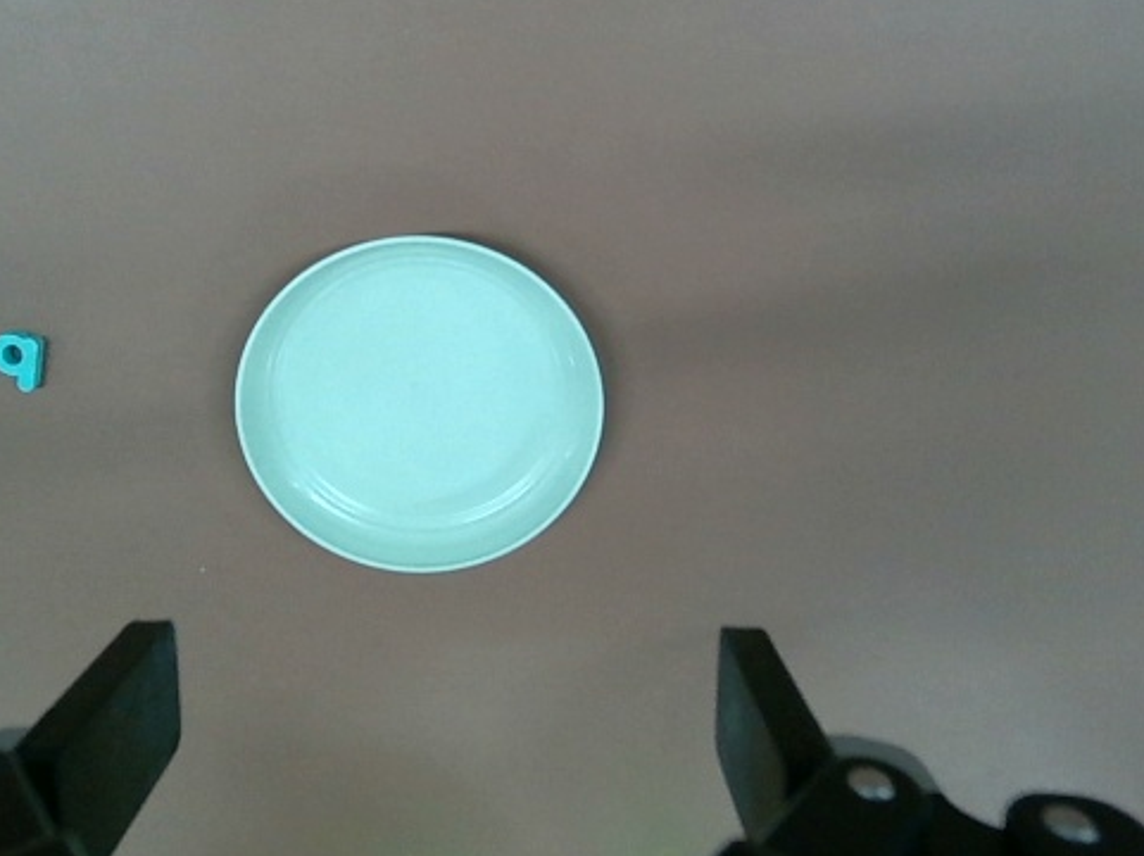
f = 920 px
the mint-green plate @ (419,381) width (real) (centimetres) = 19.8
